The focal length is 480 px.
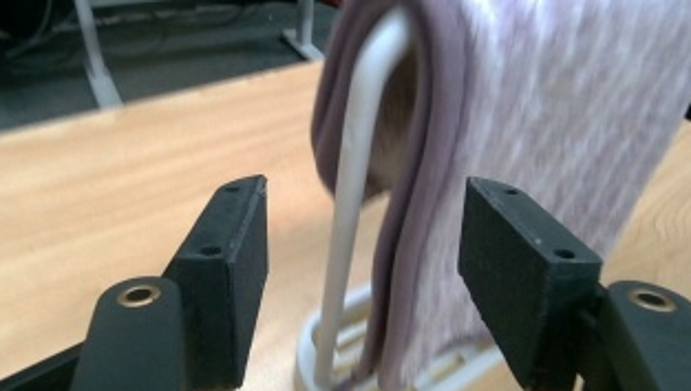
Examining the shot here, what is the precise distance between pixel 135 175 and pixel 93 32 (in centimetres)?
129.3

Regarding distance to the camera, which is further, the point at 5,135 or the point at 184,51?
the point at 184,51

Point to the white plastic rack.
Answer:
(354, 222)

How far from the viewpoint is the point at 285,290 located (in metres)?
0.279

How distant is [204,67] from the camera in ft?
5.438

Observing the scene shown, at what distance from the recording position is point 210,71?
163.9cm

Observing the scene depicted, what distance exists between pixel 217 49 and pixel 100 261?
1.625 meters

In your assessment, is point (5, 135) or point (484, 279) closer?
point (484, 279)

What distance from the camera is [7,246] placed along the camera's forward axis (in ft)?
0.901

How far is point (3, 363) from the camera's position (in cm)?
22.6

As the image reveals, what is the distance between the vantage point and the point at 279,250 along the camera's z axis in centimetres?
29.9

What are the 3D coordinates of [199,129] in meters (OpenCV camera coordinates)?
(-0.117, -0.053, 0.378)

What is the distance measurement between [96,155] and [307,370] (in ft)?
0.765

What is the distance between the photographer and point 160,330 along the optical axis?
59 millimetres

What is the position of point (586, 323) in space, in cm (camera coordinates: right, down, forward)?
(3.5, 1.8, 7.1)

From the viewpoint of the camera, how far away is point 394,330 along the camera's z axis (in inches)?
6.60

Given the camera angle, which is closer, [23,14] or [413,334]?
[413,334]

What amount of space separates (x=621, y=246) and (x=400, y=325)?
0.242m
